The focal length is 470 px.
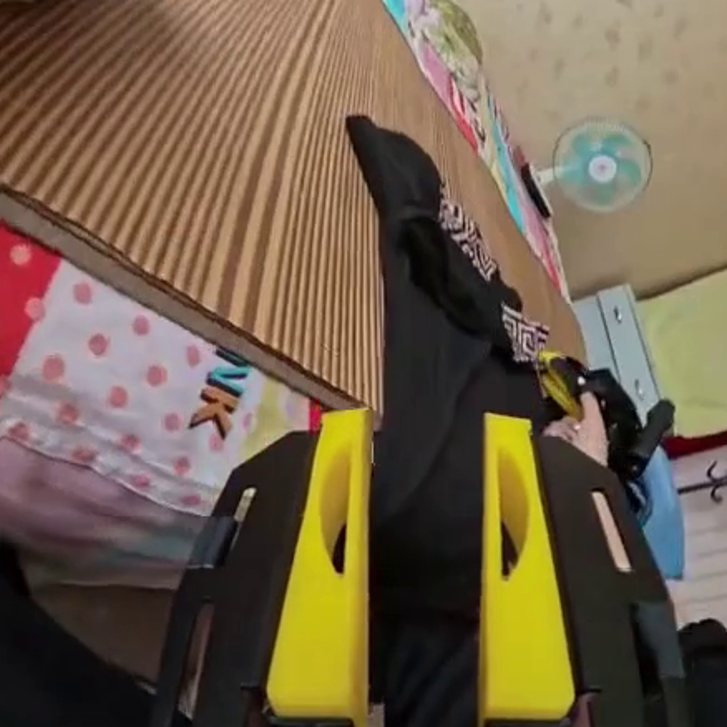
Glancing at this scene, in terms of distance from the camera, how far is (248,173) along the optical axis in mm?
314

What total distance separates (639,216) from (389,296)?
2440 millimetres

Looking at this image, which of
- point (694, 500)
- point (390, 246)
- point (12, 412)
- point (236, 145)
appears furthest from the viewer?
point (694, 500)

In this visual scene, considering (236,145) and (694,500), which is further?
(694,500)

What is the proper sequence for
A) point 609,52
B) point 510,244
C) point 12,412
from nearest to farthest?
point 12,412
point 510,244
point 609,52

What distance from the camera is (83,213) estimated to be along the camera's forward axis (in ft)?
0.641

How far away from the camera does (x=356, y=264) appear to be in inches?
16.01

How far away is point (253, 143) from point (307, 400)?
19.6 centimetres

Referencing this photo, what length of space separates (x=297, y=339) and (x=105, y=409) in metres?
0.133

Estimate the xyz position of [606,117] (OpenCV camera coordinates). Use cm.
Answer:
(104.8, -115.6, 179.1)

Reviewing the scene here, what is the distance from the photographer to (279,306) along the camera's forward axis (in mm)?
299

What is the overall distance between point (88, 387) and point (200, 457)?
0.235ft

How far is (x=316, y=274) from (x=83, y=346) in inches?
7.38

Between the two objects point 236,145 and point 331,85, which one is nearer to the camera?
point 236,145

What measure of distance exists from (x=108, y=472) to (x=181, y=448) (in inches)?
1.55

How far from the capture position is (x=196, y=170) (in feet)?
0.892

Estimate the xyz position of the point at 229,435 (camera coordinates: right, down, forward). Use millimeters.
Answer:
(-75, 38, 254)

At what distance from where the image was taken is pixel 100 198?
20.5 cm

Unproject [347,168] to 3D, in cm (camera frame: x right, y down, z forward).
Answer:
(-2.0, -19.9, 46.2)

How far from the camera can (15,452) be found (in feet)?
0.589

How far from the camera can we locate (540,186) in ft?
6.026

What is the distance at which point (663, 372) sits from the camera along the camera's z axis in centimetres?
241.7

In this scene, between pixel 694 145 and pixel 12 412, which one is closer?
pixel 12 412
